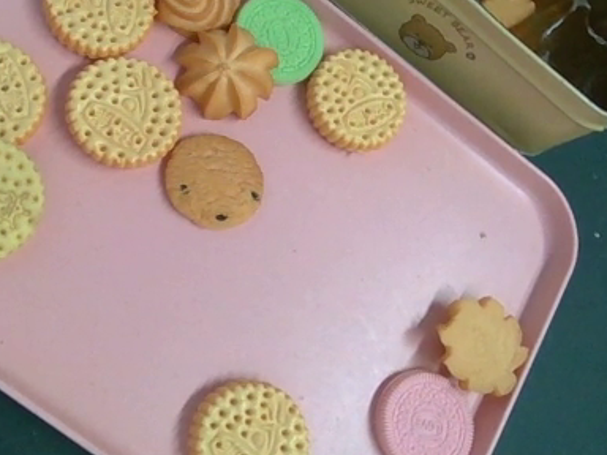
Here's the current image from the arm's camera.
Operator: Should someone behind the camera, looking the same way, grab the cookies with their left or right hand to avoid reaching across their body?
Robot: Left
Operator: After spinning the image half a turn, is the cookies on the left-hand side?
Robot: No
